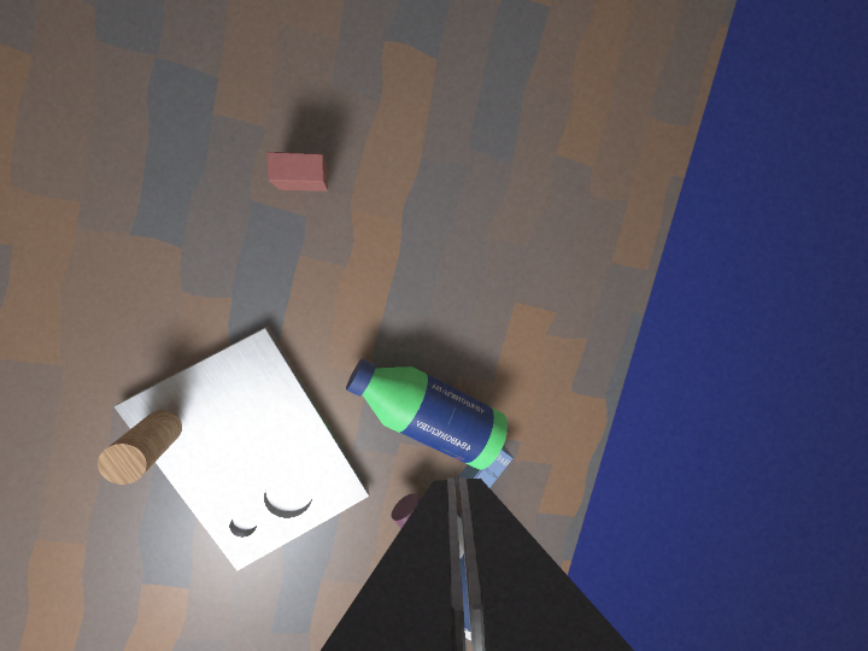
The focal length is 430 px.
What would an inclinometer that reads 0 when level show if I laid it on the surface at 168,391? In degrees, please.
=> 0 degrees.
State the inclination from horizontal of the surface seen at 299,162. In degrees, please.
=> 0 degrees.
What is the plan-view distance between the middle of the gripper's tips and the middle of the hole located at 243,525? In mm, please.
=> 231 mm.
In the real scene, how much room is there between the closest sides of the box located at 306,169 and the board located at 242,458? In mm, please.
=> 116 mm.
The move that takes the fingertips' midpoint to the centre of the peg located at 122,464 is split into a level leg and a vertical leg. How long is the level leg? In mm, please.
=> 207 mm.
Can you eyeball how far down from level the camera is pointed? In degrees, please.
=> 76 degrees.
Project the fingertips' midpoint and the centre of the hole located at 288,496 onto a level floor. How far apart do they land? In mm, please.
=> 190 mm.
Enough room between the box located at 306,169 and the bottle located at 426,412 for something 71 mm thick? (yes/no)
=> Yes.
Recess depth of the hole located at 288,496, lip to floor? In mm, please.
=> 11 mm.
